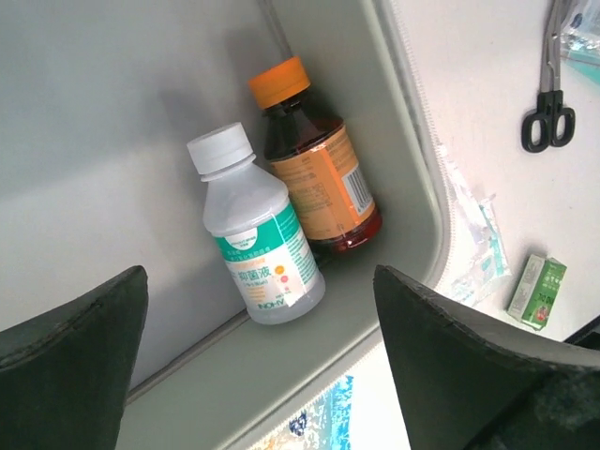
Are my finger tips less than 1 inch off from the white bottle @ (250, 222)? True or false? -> false
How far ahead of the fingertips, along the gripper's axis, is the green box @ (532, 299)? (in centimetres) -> approximately 8.9 centimetres
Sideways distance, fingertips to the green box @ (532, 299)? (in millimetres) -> right by 232 millimetres
